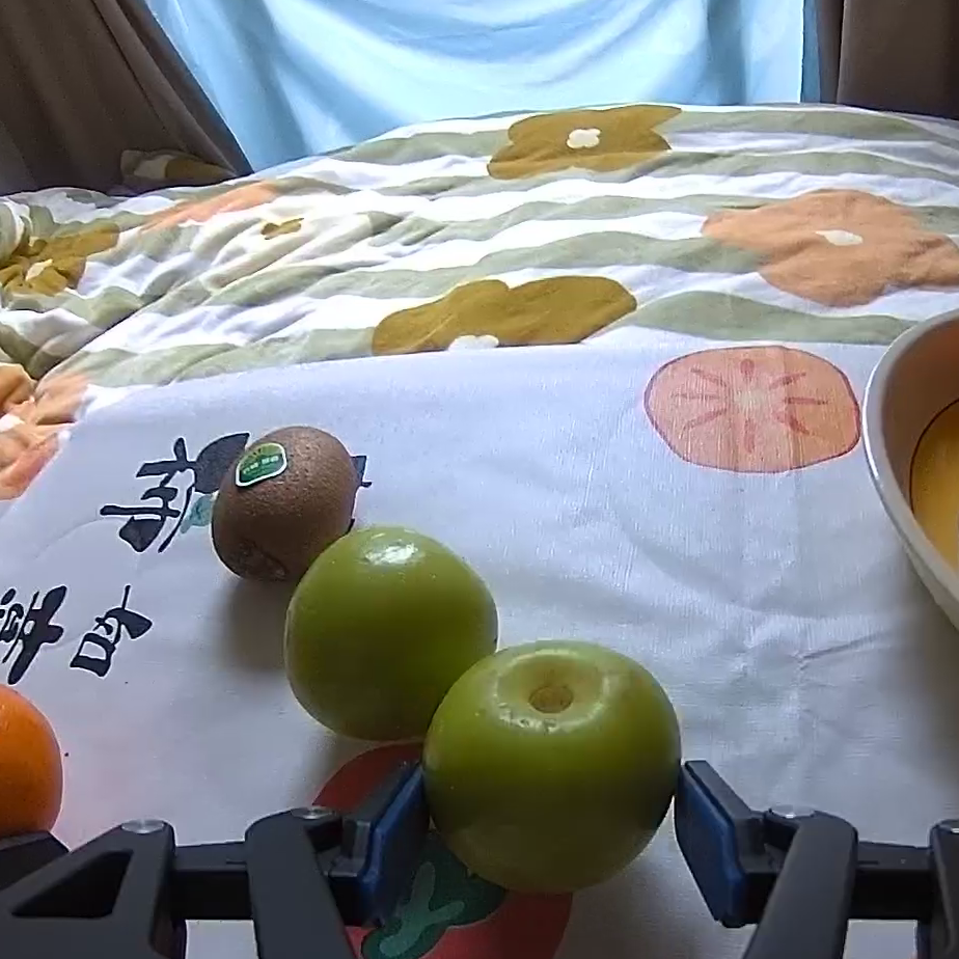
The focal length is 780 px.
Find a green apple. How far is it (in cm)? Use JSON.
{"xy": [549, 763], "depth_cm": 12.0}
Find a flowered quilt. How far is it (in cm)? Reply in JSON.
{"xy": [763, 224], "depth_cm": 74.3}
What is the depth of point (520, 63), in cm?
123.7
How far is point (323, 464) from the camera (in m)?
0.241
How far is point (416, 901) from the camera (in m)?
0.176
